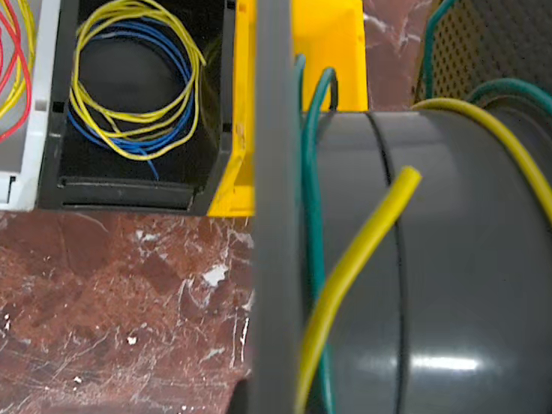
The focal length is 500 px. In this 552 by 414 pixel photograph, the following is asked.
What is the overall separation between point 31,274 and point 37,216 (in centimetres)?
3.8

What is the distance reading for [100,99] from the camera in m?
0.392

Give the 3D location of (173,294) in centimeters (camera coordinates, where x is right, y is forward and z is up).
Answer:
(-8.1, 41.6, -6.1)

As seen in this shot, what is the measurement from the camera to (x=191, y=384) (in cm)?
42.1

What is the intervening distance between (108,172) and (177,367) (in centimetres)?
15.1

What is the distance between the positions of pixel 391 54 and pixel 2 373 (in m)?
0.443

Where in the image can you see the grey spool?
(458,280)

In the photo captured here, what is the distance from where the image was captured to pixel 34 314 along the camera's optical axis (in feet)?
1.215

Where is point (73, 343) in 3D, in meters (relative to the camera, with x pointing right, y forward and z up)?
(-0.145, 0.382, -0.088)

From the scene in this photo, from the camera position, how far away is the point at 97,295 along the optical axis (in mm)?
390

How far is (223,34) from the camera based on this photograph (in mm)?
360

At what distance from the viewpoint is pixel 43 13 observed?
305 millimetres

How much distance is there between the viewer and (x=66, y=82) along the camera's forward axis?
30.9 centimetres

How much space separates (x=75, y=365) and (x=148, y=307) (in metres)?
0.061

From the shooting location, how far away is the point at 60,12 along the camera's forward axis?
309mm
